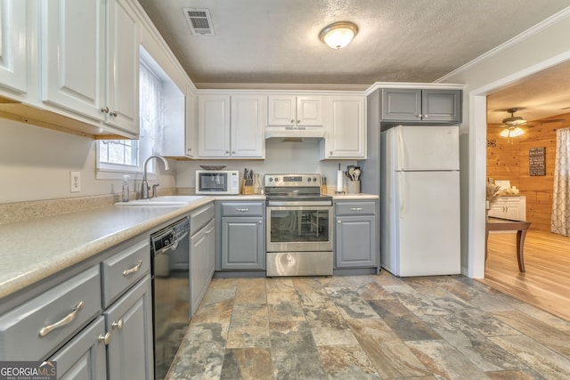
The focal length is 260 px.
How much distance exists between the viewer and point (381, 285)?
264 cm

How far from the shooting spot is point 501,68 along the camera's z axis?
2.53m

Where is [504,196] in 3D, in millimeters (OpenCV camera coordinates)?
(4618, 131, 5387)

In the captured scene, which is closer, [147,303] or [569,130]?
[147,303]

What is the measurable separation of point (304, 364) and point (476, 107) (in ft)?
10.0

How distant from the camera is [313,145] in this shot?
3.49 m

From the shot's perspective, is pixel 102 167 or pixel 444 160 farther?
pixel 444 160

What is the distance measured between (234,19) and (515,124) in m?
5.38

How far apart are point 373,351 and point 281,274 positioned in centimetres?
134

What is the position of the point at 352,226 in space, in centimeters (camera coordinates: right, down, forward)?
(76, 41, 290)

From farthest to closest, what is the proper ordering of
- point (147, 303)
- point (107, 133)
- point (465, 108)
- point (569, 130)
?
1. point (569, 130)
2. point (465, 108)
3. point (107, 133)
4. point (147, 303)

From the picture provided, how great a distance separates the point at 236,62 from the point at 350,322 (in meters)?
2.74

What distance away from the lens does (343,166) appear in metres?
3.49

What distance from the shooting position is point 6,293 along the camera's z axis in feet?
1.60

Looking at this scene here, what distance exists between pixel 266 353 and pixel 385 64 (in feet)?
9.87

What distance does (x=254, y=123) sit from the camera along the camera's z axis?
311 centimetres

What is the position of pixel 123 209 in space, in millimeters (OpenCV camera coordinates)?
(-1023, 124, 1621)

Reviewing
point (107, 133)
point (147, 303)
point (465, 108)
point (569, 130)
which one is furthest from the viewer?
point (569, 130)

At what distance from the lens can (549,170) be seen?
539cm

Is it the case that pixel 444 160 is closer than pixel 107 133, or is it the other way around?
pixel 107 133

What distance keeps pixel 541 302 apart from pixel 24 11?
3800 mm

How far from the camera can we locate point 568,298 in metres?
2.32

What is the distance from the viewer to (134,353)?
3.34 ft
